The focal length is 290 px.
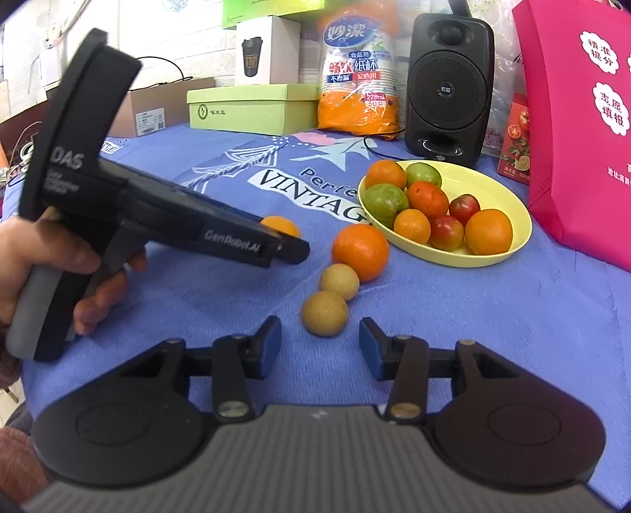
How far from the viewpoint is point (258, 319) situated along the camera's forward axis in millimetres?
172

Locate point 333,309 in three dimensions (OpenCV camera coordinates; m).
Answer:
(0.008, 0.030, 0.156)

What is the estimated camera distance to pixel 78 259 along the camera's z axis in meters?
0.109

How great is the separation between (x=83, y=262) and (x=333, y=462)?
14.3 centimetres

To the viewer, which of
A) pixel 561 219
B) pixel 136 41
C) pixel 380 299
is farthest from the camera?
pixel 136 41

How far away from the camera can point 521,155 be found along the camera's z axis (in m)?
0.326

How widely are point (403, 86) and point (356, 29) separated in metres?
0.133

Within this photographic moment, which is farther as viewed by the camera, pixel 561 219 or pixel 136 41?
pixel 136 41

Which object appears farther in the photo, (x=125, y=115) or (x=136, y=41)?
(x=136, y=41)

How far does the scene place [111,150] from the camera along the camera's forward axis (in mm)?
509

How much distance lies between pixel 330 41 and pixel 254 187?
33.0 centimetres

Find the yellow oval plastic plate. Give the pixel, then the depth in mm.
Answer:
(496, 185), 294 mm

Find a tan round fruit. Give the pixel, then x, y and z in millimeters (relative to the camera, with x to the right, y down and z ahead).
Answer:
[325,312], at (4, 32, 154)

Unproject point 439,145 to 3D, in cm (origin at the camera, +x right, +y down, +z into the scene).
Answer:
(18.1, -16.1, 39.0)

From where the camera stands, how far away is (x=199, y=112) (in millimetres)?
548

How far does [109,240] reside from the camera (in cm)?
12.7

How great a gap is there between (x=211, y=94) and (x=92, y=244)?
1.683 feet

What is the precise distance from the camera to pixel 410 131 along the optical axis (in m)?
0.402

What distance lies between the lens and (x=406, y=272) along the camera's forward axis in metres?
0.211
